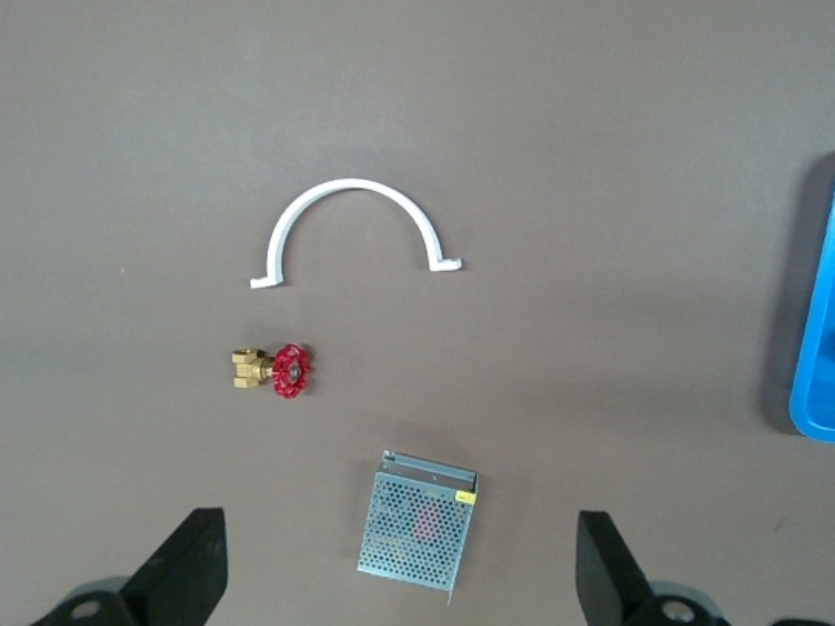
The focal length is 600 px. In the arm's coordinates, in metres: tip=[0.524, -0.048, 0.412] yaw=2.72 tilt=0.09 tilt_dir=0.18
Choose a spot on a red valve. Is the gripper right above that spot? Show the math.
Red valve: pixel (291, 362)
Spot straight below the gripper: (460, 323)
Offset right in the picture ≈ -0.159 m
Offset up in the picture ≈ -0.032 m
Picture right, in the arm's axes = (cos(yaw), sin(yaw)) = (cos(2.72), sin(2.72)) = (-0.912, 0.409)
Picture up, in the arm's axes = (-sin(yaw), cos(yaw)) = (-0.409, -0.912)
Move = offset right · picture right + offset up · picture up = -0.159 · (-0.912, 0.409) + (-0.032) · (-0.409, -0.912) = (0.158, -0.036) m
New position = tip + move = (0.524, -0.048) + (0.158, -0.036) = (0.682, -0.084) m
Distance to move = √(0.158² + (-0.036)²) = 0.162 m
Lined up (within 0.02 m)? 0.162 ≥ 0.02, so no
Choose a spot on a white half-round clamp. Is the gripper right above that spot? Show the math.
White half-round clamp: pixel (274, 254)
Spot straight below the gripper: (460, 323)
Offset right in the picture ≈ -0.172 m
Offset up in the picture ≈ 0.070 m
Picture right, in the arm's axes = (cos(yaw), sin(yaw)) = (cos(2.72), sin(2.72)) = (-0.912, 0.409)
Picture up, in the arm's axes = (-sin(yaw), cos(yaw)) = (-0.409, -0.912)
Move = offset right · picture right + offset up · picture up = -0.172 · (-0.912, 0.409) + 0.070 · (-0.409, -0.912) = (0.128, -0.134) m
New position = tip + move = (0.524, -0.048) + (0.128, -0.134) = (0.652, -0.182) m
Distance to move = √(0.128² + (-0.134)²) = 0.185 m
Lined up (within 0.02 m)? 0.185 ≥ 0.02, so no
